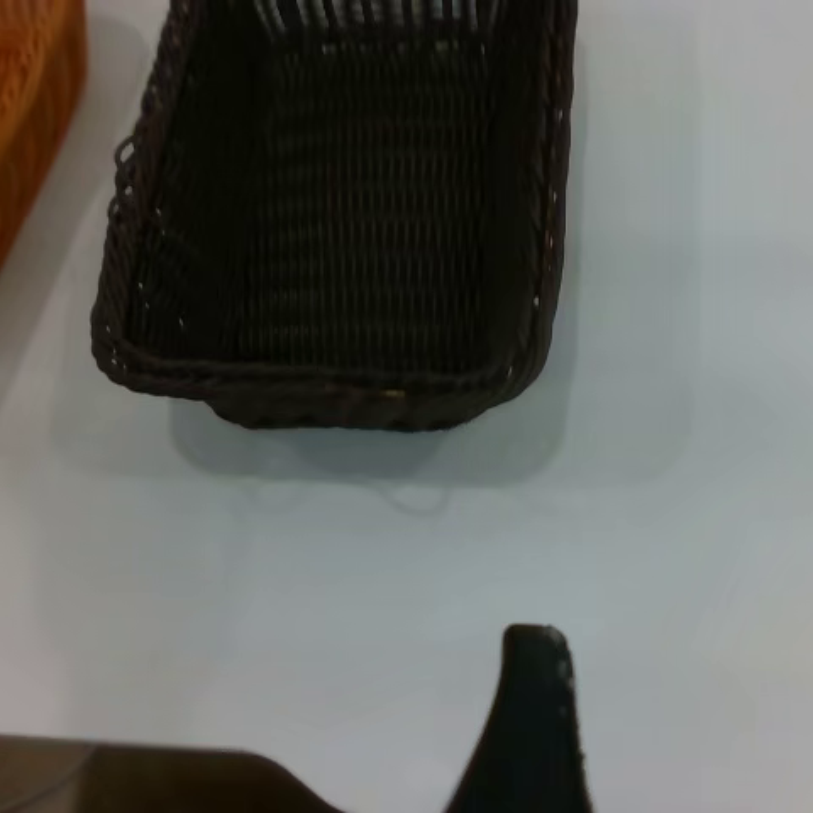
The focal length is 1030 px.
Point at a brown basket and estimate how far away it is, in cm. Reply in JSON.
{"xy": [334, 241], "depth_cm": 55.6}
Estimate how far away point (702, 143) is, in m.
0.56
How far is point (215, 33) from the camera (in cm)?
53.9
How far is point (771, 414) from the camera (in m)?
0.49
